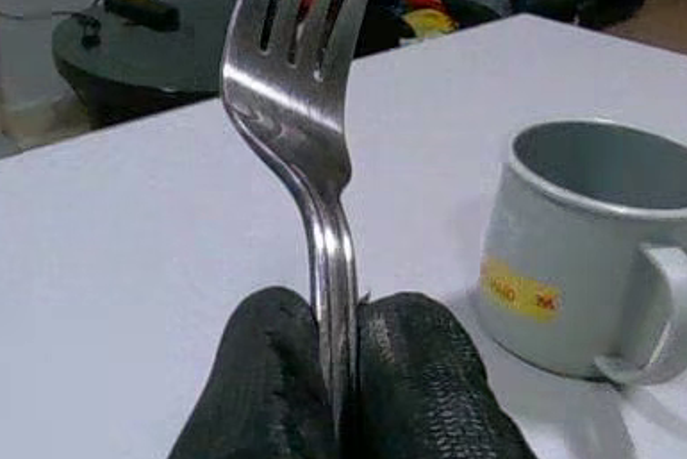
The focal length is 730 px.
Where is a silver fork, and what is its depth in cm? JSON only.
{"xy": [313, 79], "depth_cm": 12.5}
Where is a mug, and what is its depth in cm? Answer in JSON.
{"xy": [593, 250], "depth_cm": 26.7}
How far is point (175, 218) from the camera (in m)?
0.41
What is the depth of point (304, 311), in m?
0.09
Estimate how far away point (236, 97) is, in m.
0.11
